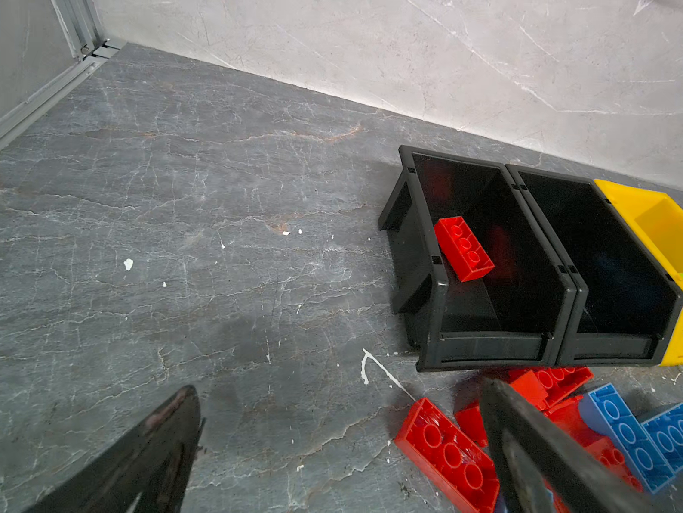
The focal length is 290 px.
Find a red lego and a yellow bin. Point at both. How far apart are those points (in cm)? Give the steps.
Red lego: pixel (458, 467), depth ≈ 18.9 cm
Yellow bin: pixel (661, 225), depth ≈ 35.5 cm
Difference across the image ≈ 35.2 cm
Depth difference = 35.5 - 18.9 = 16.6 cm
Total distance = √(difference across the image² + depth difference²) = √(35.2² + 16.6²) = 38.9 cm
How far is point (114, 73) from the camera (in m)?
0.36
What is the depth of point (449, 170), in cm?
29.6
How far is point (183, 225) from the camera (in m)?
0.27
